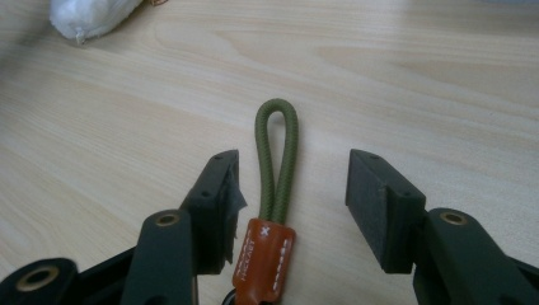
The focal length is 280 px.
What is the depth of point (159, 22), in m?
0.24
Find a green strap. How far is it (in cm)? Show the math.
Position in the image: (273, 198)
Edges: (259, 161), (295, 161)
Size in pixels = 295 - 259 = 36 px
True size ≈ 1.9 cm
Depth = focal length × true size / size in pixels = 280 × 1.9 / 36 = 14.8 cm
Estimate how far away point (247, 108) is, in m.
0.18
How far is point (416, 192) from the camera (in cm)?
7.2
